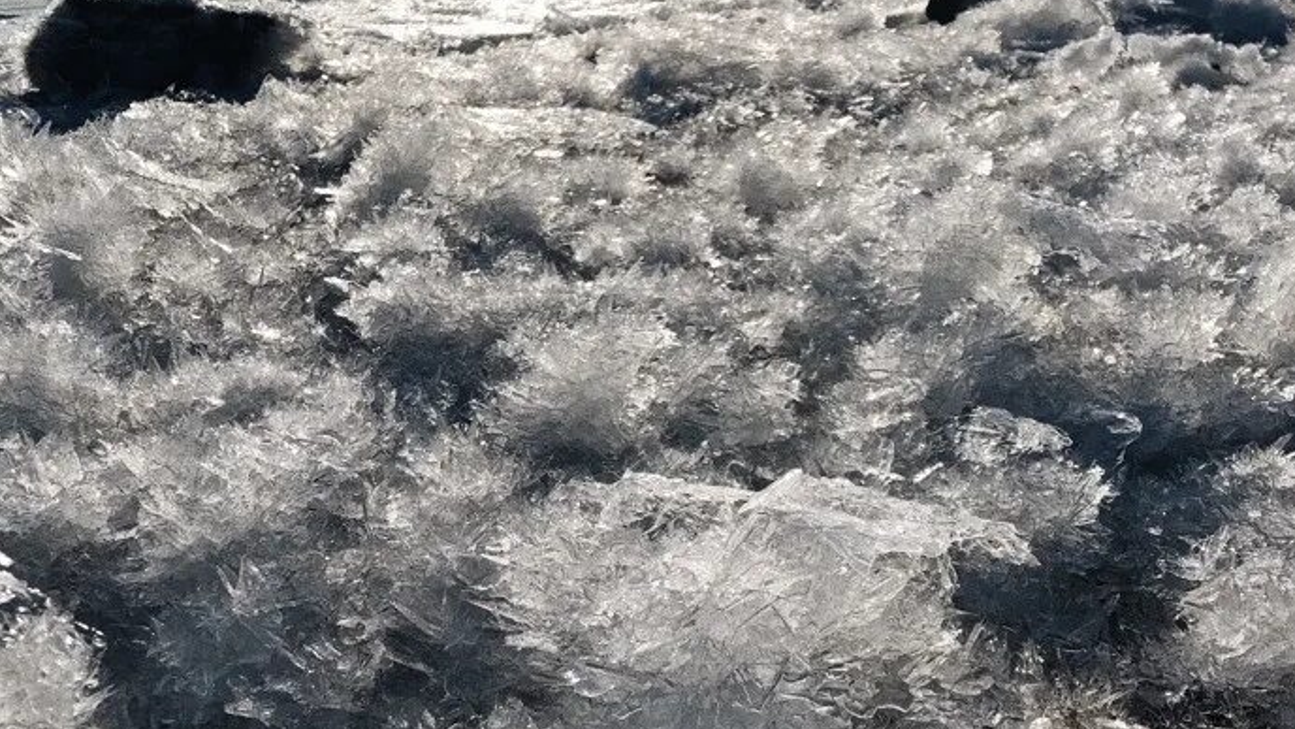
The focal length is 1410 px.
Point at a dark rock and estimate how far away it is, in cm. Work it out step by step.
Pixel: (157, 48)
Edge pixels: (25, 49), (300, 46)
Span in the image = √((300 - 25)² + (49 - 46)²) = 275 px
Actual span ≈ 55.0 cm
Depth = focal length × actual span / span in the image = 1410 × 55.0 / 275 = 282.0 cm
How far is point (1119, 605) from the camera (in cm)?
132.9
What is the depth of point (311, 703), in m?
1.277
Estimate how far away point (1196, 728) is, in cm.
126.3
